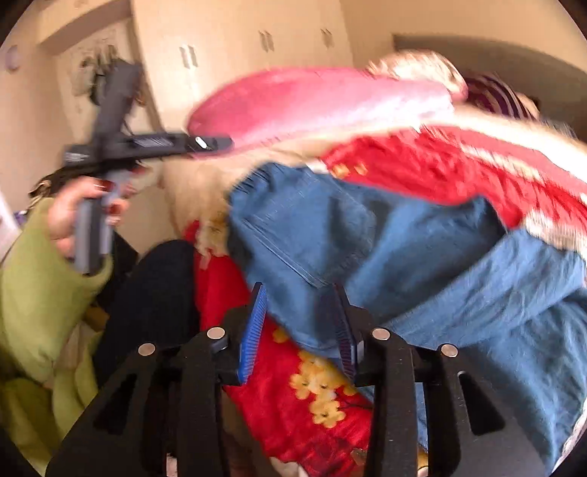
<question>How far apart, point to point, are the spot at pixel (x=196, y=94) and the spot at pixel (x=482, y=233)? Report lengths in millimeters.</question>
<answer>~2276 millimeters</answer>
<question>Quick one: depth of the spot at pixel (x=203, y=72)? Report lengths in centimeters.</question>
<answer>Roughly 161.4 centimeters.</answer>
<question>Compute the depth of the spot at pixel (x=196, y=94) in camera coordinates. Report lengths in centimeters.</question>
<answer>I'd say 170.5 centimeters.</answer>
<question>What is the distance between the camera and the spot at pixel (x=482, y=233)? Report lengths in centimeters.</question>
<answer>I'd say 17.5 centimeters.</answer>
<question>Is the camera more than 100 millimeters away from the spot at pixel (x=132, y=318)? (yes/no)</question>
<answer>yes</answer>
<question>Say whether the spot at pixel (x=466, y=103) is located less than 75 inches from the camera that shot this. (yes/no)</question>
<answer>yes</answer>
